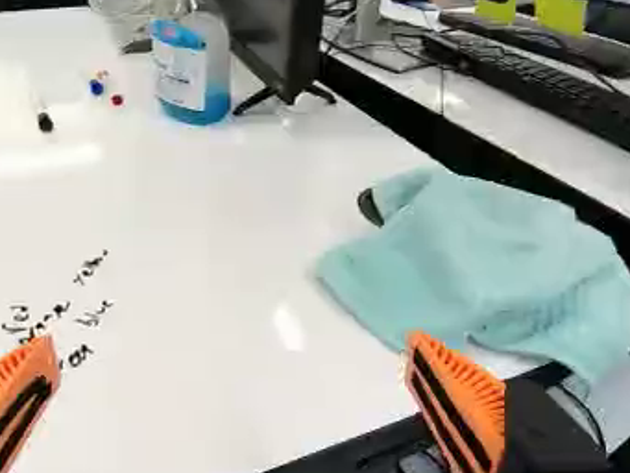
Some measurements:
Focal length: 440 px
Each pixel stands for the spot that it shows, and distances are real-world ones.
[request] How far apart, point to point, are the spot at pixel <401, 442> and the spot at pixel <507, 204>?
[reply] Roughly 21.8 cm.
[request] Find out if the spot at pixel <401, 442> is farther than 20 cm from the camera
[reply] Yes.
[request] closer to camera: the spot at pixel <551, 82> or the spot at pixel <507, 204>?
[reply] The spot at pixel <507, 204>.
[request] What distance separates the spot at pixel <381, 300> from the camera?
[reply] Around 33.9 cm.
[request] Depth to the spot at pixel <137, 278>, please.
[reply] Somewhere near 33.6 cm.
[request] For this image, determine the depth of the spot at pixel <350, 113>.
[reply] 64.4 cm.
